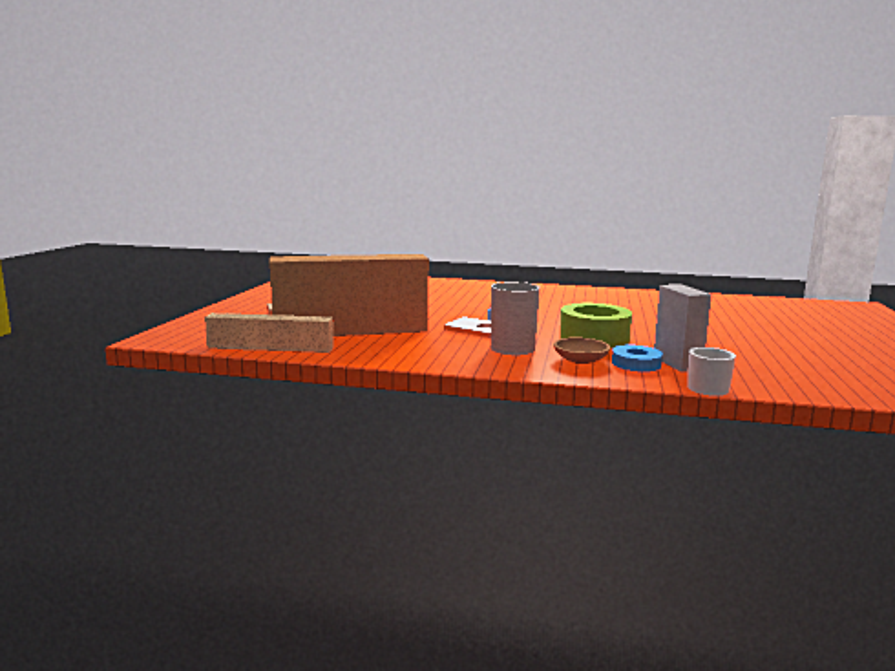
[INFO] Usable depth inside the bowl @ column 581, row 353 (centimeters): 1.8
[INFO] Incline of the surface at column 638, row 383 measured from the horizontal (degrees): 1
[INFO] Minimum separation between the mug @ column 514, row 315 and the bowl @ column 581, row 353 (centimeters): 3.6
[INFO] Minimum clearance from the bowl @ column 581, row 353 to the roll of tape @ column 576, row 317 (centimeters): 3.2
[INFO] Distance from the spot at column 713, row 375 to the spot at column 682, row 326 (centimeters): 10.9
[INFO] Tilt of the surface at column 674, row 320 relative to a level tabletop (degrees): 90
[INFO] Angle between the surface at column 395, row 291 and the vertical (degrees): 0
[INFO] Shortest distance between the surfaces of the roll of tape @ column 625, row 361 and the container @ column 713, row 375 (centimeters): 6.1
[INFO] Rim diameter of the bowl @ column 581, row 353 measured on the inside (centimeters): 7.5
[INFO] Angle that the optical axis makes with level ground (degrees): 16
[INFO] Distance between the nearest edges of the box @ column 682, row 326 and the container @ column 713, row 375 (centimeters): 3.9
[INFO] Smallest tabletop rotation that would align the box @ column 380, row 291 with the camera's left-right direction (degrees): 13
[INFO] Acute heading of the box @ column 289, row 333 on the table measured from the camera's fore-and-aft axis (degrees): 85
